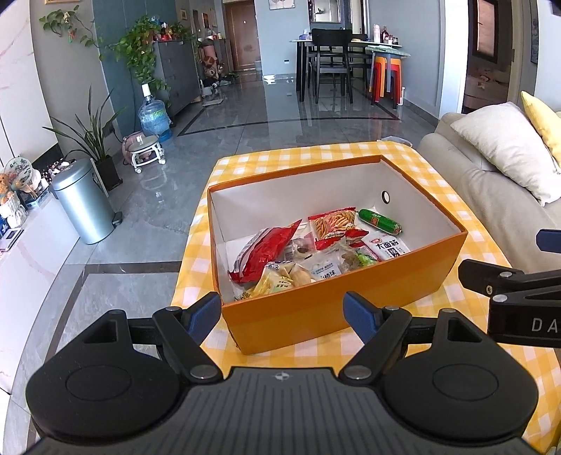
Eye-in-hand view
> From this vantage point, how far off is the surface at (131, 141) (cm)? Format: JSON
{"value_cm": 163.6}
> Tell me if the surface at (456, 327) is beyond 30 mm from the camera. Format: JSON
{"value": true}
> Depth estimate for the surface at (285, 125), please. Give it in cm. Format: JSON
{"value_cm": 207.8}
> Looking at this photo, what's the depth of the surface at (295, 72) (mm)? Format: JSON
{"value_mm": 3949}
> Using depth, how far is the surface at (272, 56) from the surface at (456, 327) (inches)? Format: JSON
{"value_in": 192.8}
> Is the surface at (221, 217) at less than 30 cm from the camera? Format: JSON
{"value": false}
